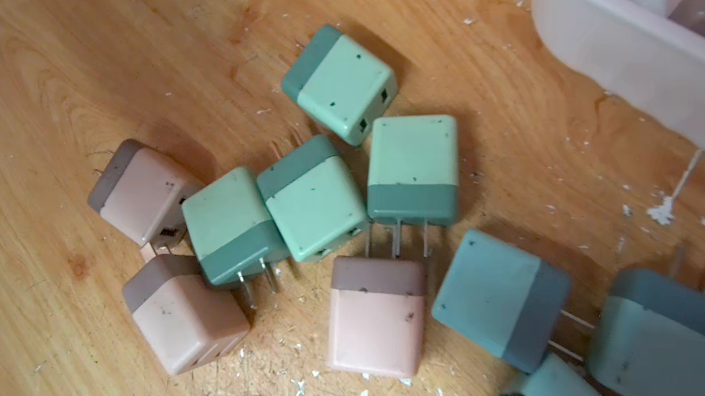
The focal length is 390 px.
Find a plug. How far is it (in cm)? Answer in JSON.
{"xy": [339, 83], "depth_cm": 19.0}
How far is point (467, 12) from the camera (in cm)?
21.3
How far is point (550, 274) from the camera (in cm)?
15.6
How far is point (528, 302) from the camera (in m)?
0.156
